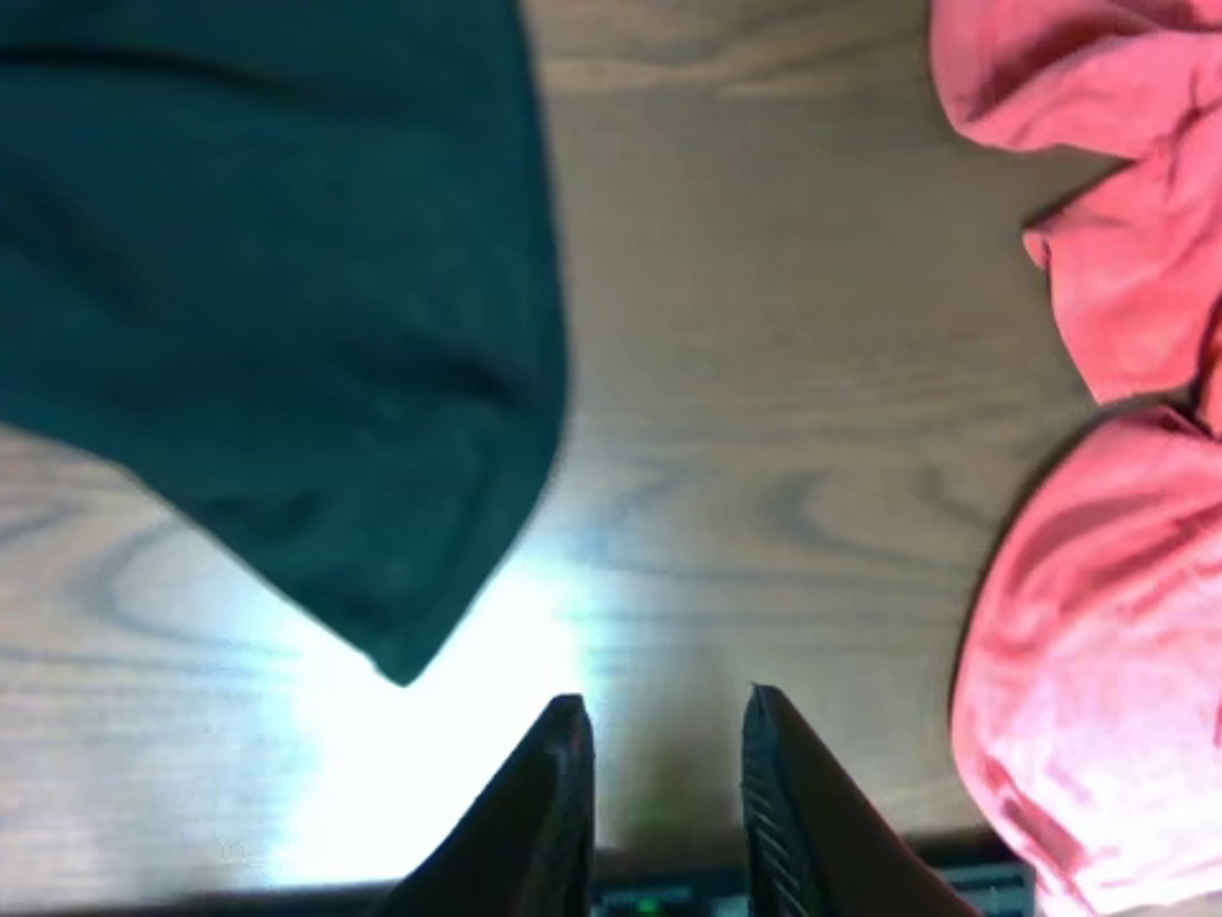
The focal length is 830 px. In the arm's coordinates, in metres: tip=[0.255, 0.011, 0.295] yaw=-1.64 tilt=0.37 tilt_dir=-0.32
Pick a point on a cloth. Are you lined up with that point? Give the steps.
Cloth: pixel (207, 250)
Going straight down, the gripper lands at: (604, 481)
Error right in the image ≈ -0.180 m
Error up in the image ≈ 0.107 m
Image right, in the arm's axes = (cos(yaw), sin(yaw)) = (cos(-1.64), sin(-1.64)) = (-0.069, -0.998)
Image up, in the arm's axes = (-sin(yaw), cos(yaw)) = (0.998, -0.069)
Move = error right * image right + error up * image up = -0.180 * (-0.069, -0.998) + 0.107 * (0.998, -0.069) = (0.119, 0.172) m
Target = tip + move = (0.255, 0.011) + (0.119, 0.172) = (0.374, 0.183) m
Distance to move = sqrt(0.119^2 + 0.172^2) = 0.209 m
Lined up (within 0.02 m)? 0.209 >= 0.02, so no
